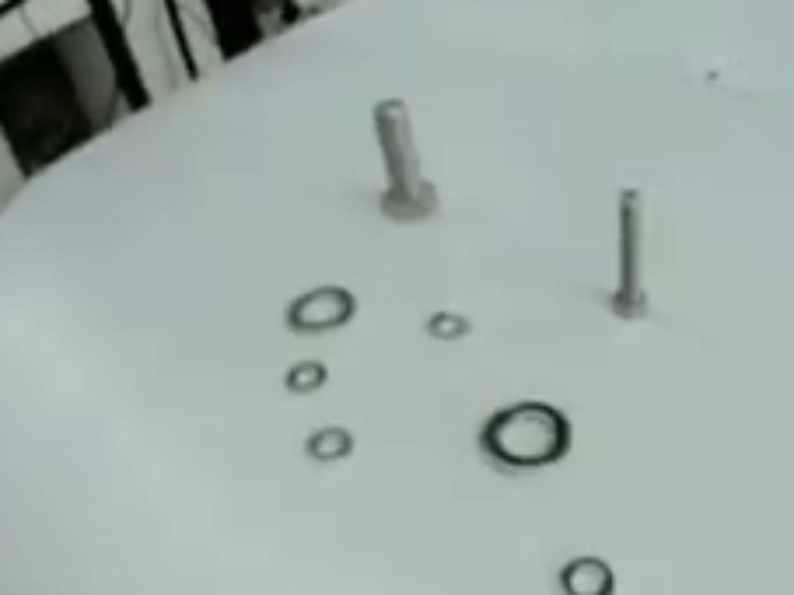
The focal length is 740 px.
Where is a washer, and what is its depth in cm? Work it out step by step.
Position in the image: (529, 435)
Opposite edges: (480, 435), (568, 435)
Apparent size = 568 - 480 = 88 px
Actual size ~ 3.5 cm
Distance from the camera = focal length * actual size / apparent size = 740 * 3.5 / 88 = 29.4 cm
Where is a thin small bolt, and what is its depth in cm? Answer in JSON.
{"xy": [410, 197], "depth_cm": 41.7}
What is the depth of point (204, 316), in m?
0.40
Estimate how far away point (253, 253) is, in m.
0.44
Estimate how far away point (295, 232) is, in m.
0.45
